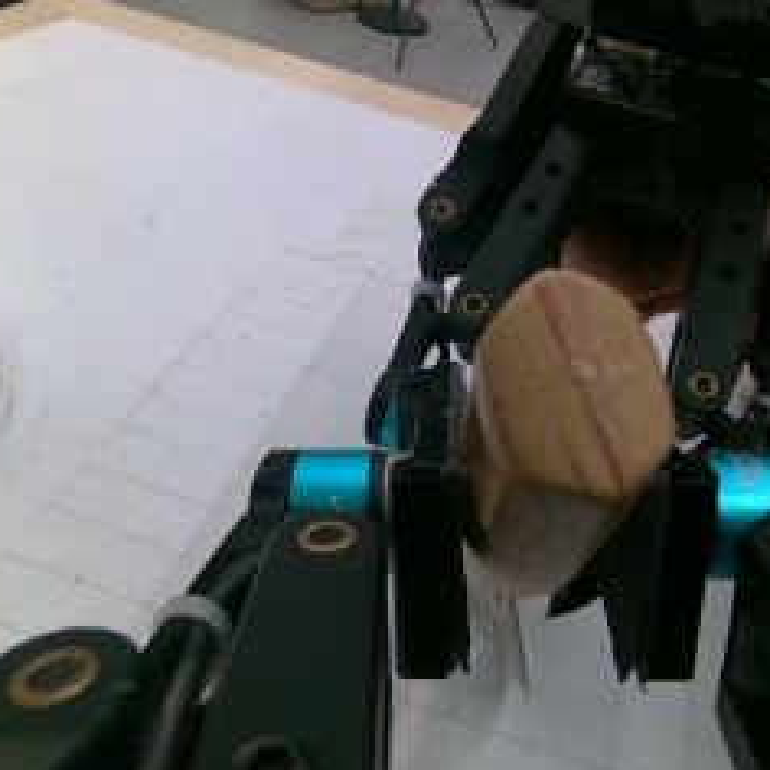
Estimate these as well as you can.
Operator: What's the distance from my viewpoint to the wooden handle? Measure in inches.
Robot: 3.0 inches or so.
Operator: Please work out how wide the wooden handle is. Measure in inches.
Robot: roughly 0.9 inches
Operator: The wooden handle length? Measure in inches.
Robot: Probably 1.5 inches.
